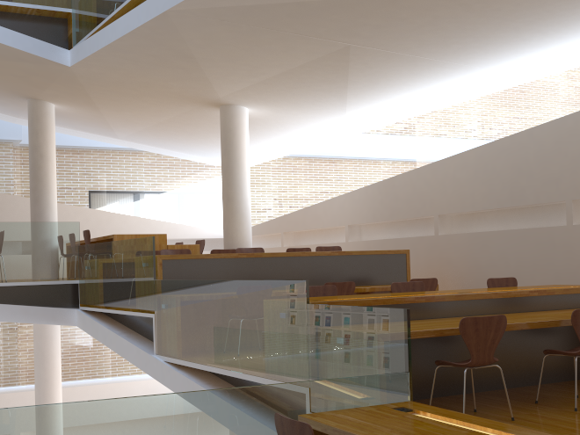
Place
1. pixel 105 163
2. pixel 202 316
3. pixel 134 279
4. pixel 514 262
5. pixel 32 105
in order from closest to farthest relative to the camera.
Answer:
pixel 202 316 → pixel 134 279 → pixel 514 262 → pixel 32 105 → pixel 105 163

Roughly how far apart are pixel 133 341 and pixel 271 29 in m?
3.66

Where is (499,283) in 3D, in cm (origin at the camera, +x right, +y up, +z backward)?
(209, -66, -784)

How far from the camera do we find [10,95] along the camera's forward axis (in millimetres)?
12658

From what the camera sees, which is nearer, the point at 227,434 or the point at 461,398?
the point at 227,434

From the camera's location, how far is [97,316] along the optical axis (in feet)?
31.9

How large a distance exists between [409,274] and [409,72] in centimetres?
241

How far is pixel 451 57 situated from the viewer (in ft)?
28.8

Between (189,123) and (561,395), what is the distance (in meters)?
8.59

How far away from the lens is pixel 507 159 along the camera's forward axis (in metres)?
9.09

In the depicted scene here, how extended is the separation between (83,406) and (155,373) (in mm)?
4037

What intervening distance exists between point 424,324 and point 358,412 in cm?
142

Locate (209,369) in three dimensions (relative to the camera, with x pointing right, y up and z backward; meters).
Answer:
(-0.72, -1.35, -6.87)

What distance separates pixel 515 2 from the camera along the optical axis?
712cm

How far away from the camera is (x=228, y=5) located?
738cm

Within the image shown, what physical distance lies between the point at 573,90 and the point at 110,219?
30.3 ft

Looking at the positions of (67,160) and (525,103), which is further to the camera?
(67,160)

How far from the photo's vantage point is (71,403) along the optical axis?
3837mm

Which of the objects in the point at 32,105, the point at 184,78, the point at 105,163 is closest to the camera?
the point at 184,78

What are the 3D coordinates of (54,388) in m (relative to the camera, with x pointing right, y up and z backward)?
(-3.80, -2.77, -12.37)

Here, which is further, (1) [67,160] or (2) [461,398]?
(1) [67,160]

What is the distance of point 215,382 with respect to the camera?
7062 millimetres

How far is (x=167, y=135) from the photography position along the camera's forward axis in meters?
14.3
